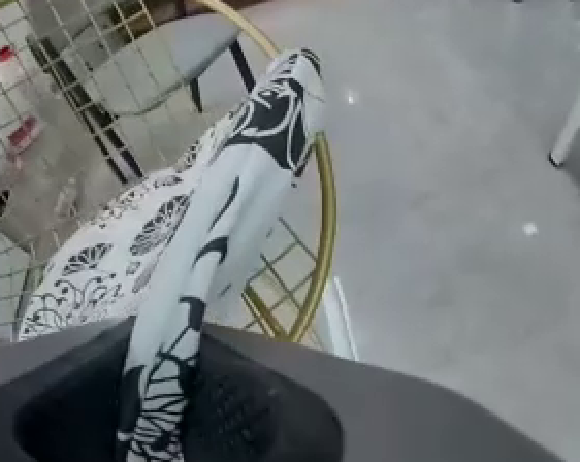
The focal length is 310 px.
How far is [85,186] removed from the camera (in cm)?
102.7

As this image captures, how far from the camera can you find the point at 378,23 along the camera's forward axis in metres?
1.403

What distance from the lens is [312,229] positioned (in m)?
0.878

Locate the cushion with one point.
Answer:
[209, 234]

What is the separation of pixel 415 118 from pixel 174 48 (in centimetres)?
81.3

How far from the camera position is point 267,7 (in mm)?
1666

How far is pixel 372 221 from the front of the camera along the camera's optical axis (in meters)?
0.874

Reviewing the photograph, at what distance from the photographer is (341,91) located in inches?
45.73

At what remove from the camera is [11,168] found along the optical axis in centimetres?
80.3

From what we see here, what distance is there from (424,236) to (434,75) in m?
0.708

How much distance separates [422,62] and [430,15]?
464mm

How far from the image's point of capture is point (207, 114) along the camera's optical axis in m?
1.197

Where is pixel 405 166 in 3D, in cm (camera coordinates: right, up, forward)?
(34.6, 17.9, 95.7)

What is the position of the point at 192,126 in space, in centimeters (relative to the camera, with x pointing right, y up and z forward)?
(-37.1, 41.6, 116.3)
